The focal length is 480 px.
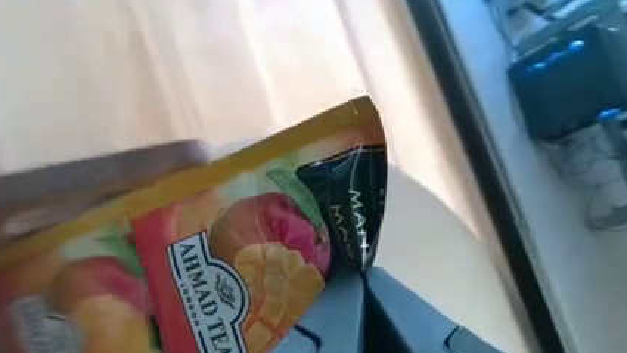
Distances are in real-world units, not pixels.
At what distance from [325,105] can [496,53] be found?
2742mm

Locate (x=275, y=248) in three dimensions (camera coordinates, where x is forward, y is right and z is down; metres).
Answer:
(0.114, -0.009, 0.017)

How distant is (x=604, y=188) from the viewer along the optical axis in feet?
9.223

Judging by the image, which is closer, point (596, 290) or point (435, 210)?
point (435, 210)

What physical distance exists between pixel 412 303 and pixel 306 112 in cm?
21.7

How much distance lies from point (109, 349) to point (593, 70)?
9.554 ft

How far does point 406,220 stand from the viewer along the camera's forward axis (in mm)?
314

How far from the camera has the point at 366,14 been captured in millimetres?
372

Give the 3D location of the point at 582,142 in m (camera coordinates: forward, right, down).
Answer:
(2.838, 1.612, -0.203)

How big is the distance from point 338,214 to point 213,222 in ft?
0.106

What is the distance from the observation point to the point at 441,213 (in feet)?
1.128

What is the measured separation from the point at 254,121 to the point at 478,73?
2.506 meters

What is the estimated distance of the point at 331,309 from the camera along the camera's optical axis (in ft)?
0.261

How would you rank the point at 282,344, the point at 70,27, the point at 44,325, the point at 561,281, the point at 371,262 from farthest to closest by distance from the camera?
1. the point at 561,281
2. the point at 70,27
3. the point at 44,325
4. the point at 371,262
5. the point at 282,344

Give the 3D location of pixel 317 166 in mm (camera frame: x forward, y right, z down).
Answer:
(115, 1, -2)

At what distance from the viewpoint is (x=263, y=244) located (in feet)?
0.376

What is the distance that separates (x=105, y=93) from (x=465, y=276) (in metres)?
0.257

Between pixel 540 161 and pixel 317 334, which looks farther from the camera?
pixel 540 161

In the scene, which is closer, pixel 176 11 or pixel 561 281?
pixel 176 11

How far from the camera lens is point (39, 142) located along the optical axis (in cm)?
18.6

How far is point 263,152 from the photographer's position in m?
0.119

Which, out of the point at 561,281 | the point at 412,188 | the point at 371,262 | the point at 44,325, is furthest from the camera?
the point at 561,281

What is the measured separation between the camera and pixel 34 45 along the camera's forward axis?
7.86 inches
